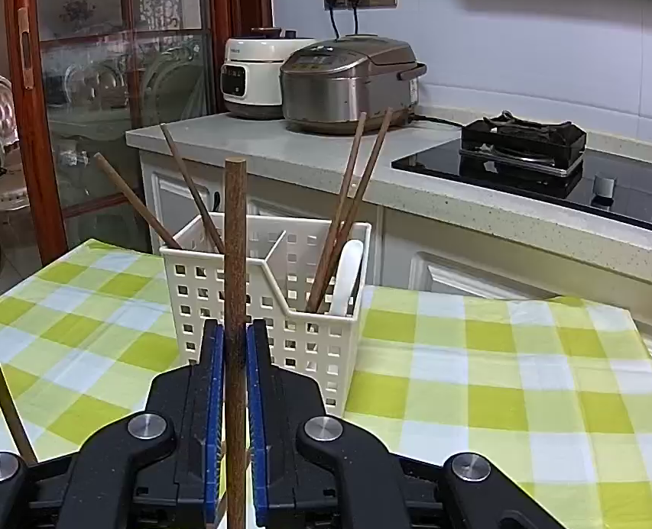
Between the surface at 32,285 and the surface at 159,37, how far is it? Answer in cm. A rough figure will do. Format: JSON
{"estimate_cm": 106}
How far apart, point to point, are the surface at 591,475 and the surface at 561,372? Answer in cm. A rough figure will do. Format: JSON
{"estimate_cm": 14}
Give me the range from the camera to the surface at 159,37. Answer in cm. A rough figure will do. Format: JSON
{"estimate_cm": 130}
